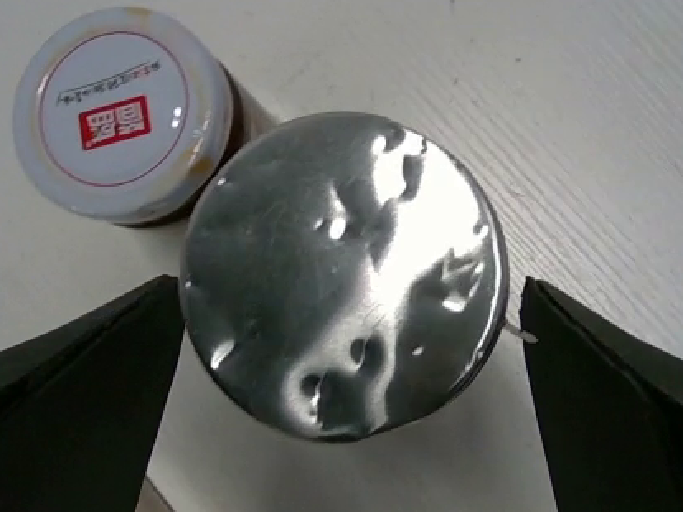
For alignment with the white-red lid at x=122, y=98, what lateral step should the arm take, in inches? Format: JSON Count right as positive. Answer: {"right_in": -2.6}
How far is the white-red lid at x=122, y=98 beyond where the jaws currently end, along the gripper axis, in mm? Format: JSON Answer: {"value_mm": 57}
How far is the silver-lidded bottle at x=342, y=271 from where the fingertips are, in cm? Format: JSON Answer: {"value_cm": 4.0}
